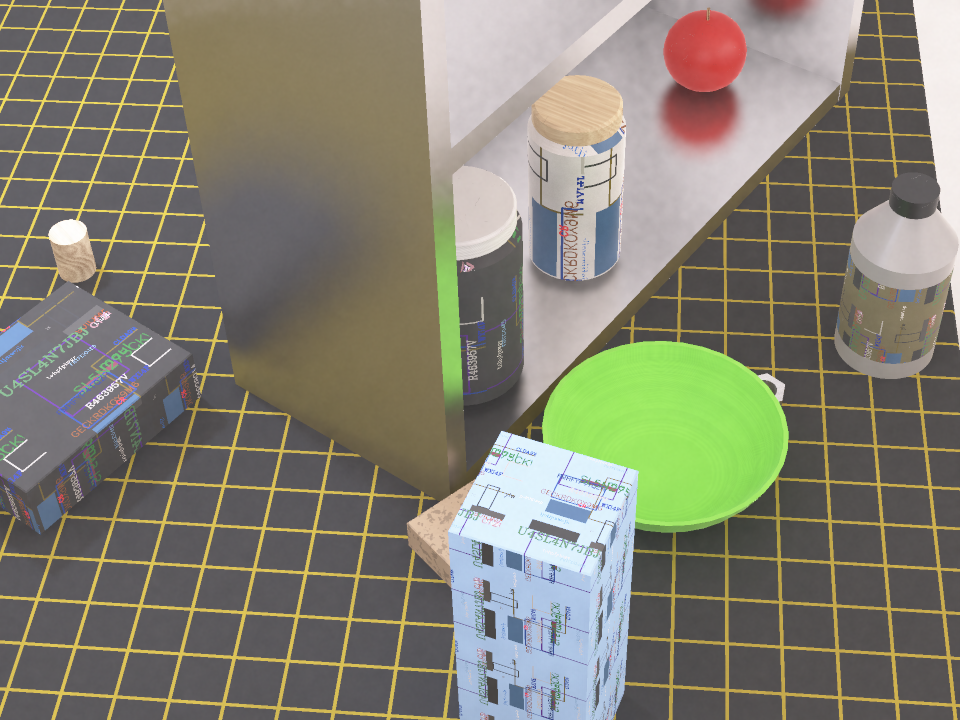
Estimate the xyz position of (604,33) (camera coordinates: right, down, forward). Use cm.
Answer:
(7.1, -18.7, 98.3)

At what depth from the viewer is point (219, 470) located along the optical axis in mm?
1117

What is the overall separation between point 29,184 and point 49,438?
0.309 m

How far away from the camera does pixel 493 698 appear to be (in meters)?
0.917

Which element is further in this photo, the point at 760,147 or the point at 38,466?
the point at 760,147

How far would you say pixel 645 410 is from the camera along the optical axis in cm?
113.0

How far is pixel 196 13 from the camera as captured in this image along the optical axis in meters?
0.932

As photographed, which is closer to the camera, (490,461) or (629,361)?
(490,461)

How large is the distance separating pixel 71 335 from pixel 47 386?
47 millimetres

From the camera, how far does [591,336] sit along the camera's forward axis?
1167 millimetres

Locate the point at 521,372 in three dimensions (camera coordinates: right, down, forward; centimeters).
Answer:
(2.7, 0.8, 113.7)

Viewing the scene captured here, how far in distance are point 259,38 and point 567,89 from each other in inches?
11.13

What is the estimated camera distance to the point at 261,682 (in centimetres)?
100.5

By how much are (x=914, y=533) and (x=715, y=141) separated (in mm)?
374

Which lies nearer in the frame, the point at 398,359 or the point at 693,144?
the point at 398,359

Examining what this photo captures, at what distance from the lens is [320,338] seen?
1.062 m

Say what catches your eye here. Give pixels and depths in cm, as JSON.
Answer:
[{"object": "cylinder", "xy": [72, 251], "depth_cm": 122.1}, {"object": "box", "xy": [542, 584], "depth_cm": 82.5}]

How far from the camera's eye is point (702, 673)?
1001mm
